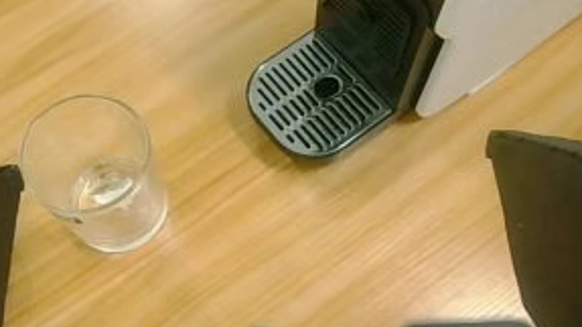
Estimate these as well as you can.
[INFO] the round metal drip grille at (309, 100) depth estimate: 403 millimeters
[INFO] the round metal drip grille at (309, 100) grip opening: 81 millimeters
